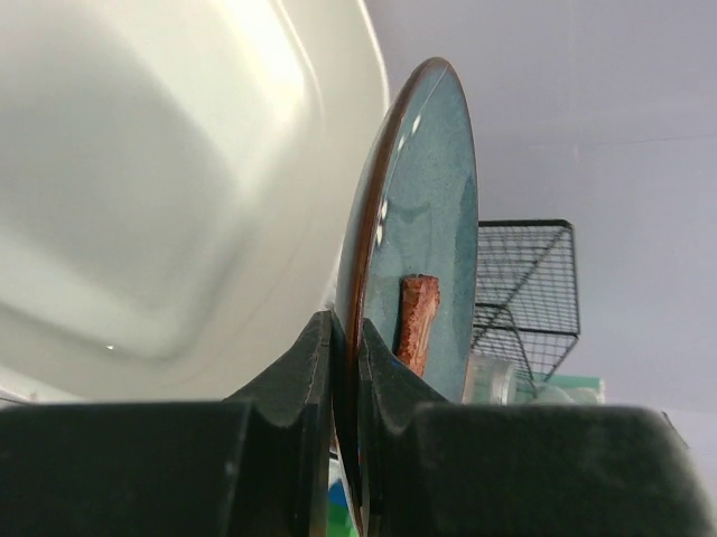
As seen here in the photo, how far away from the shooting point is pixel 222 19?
332mm

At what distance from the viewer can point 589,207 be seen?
19.50 inches

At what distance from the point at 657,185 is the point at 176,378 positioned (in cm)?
48.1

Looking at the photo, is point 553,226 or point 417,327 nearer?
point 417,327

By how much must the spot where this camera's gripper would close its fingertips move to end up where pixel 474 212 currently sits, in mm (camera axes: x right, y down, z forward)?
(76, -54, 114)

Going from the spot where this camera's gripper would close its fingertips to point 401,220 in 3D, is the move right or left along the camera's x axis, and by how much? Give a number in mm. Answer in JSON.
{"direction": "right", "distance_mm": 24}

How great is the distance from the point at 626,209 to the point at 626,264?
108 millimetres

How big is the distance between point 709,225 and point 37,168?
0.596 metres

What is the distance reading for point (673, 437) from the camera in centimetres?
3.2

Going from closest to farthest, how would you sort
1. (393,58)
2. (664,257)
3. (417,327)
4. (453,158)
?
1. (417,327)
2. (453,158)
3. (393,58)
4. (664,257)

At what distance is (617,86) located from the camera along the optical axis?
36.9cm

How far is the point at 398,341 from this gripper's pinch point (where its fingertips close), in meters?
0.057

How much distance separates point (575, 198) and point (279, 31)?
1.171 feet

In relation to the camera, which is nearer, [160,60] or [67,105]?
[67,105]

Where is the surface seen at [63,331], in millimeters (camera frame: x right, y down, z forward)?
(-162, 33, 245)

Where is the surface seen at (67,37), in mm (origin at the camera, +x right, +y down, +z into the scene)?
(-156, -130, 240)

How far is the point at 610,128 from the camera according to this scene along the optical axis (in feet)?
1.325

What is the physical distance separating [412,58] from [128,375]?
0.363 meters

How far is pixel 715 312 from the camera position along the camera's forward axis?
58.1cm

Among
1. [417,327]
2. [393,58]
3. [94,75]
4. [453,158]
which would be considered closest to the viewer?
[417,327]

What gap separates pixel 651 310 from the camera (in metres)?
0.620

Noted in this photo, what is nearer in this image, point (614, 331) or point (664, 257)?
point (664, 257)

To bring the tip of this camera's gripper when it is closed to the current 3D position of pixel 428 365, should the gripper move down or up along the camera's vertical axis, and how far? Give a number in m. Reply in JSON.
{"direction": "down", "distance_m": 0.032}

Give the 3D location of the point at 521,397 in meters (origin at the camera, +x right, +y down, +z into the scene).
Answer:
(0.187, 0.137, 0.477)

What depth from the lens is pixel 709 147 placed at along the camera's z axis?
0.389 m

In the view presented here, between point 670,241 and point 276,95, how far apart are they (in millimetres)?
463

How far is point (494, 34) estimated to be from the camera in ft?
1.207
